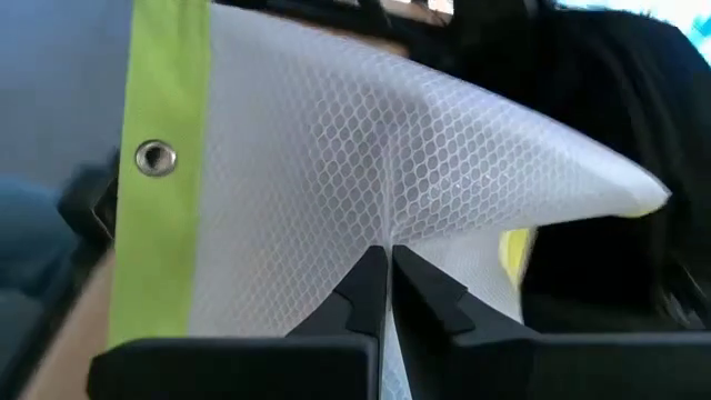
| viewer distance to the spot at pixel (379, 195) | 0.129 meters |
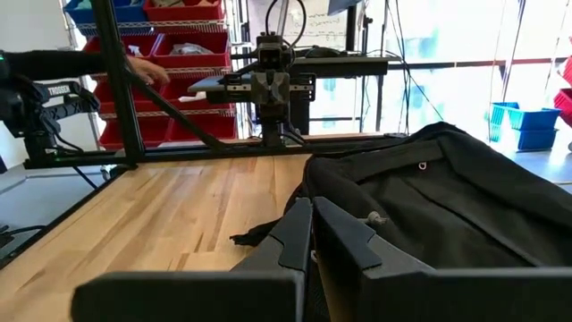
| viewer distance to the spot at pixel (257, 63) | 0.592 meters |
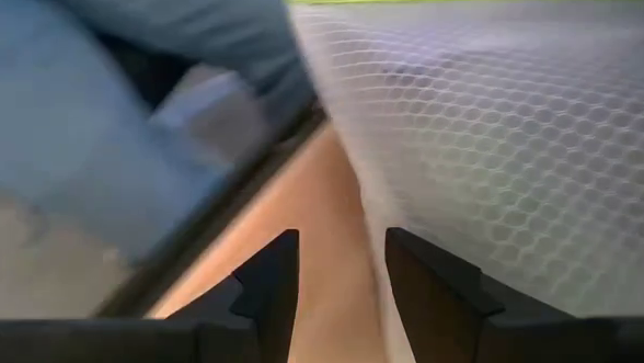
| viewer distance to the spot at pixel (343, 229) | 0.164 meters |
